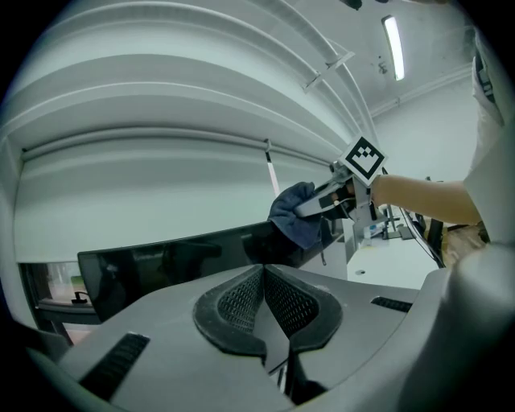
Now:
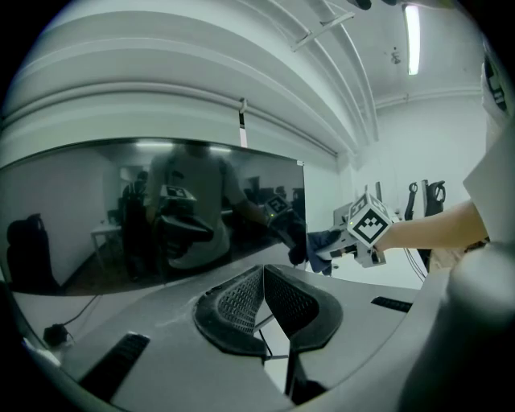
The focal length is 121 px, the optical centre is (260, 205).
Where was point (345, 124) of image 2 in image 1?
[348, 141]
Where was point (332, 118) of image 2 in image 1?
[337, 140]
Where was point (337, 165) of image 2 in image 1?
hidden
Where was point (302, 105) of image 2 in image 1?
[314, 137]
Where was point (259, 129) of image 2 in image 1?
[285, 164]
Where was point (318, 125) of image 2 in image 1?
[327, 150]
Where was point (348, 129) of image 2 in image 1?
hidden
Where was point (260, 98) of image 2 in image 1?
[281, 138]
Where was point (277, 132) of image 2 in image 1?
[295, 163]
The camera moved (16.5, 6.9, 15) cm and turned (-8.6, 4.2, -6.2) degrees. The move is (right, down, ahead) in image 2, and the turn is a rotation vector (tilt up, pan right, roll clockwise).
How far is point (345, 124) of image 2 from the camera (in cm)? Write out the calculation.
In image 1: (348, 141)
Lens distortion: too large to triangulate
Depth ~ 130.4 cm
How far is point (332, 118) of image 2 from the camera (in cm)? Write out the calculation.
In image 1: (337, 140)
Lens distortion: too large to triangulate
Depth ~ 111.6 cm
